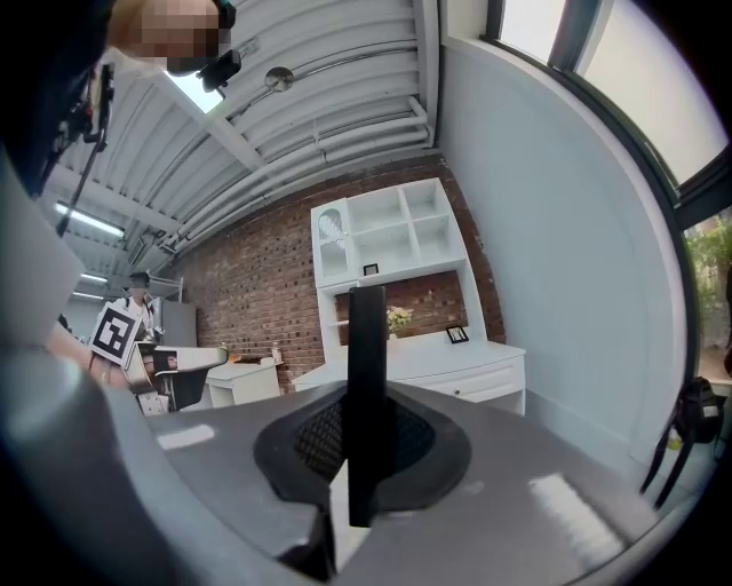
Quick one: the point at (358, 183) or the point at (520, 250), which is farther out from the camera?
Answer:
Depth comparison of the point at (520, 250) and the point at (358, 183): the farther is the point at (358, 183).
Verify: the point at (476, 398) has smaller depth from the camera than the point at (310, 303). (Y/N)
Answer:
Y
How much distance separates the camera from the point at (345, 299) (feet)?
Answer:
The estimated depth of the point at (345, 299) from the camera is 4.6 feet.
